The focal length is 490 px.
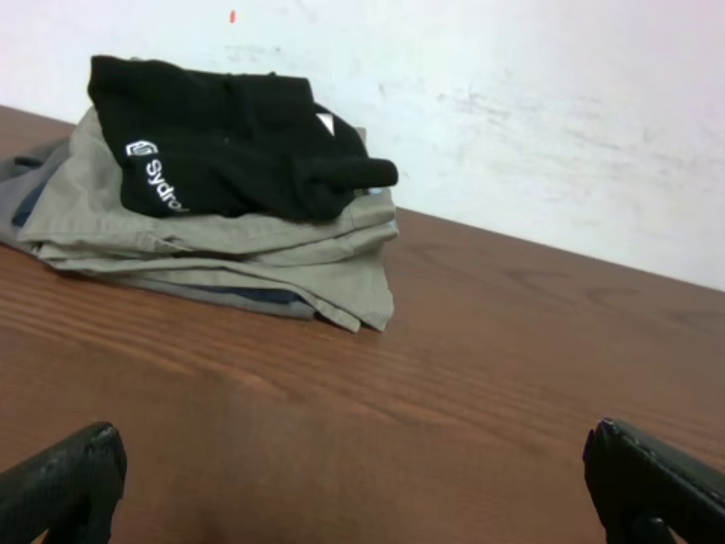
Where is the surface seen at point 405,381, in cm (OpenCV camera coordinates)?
(3.2, 8.1, 36.3)

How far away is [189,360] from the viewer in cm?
33.0

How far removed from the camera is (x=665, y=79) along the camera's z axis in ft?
1.74

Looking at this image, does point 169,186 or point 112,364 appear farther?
point 169,186

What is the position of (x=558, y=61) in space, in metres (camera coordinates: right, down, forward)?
(0.211, -0.228, 0.529)

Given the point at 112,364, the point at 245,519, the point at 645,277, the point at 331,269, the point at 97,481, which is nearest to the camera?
the point at 97,481

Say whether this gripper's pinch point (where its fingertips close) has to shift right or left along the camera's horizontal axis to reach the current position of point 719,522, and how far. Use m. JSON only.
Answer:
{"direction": "right", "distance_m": 0.048}

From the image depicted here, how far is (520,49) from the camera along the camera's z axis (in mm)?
526

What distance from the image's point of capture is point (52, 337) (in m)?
0.32

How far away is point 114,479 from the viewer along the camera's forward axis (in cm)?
9.1

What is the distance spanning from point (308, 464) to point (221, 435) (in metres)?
0.05

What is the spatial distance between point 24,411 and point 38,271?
0.14m

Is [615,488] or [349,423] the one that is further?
[349,423]

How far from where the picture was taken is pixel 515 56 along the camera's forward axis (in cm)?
53.0

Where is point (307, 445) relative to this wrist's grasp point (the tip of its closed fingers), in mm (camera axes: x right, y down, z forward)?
(-31, 70, 200)

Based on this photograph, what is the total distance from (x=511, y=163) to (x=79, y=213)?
46.0cm

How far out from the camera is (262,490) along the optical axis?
0.26 metres

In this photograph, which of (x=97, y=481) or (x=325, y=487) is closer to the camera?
(x=97, y=481)

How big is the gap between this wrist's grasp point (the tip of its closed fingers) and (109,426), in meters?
0.05

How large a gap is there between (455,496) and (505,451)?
58 mm

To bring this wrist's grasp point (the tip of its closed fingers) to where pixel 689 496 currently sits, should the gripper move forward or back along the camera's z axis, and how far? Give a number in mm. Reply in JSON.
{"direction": "back", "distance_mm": 27}

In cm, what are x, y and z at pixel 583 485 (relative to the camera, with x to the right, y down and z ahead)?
(14.5, 14.0, 32.0)

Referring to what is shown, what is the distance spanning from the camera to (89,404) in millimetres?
282

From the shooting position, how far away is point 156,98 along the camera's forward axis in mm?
404

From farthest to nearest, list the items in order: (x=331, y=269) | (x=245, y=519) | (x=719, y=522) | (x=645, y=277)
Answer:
(x=645, y=277)
(x=331, y=269)
(x=245, y=519)
(x=719, y=522)

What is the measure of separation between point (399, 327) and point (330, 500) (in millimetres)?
175

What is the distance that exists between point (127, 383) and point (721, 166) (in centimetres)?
65.5
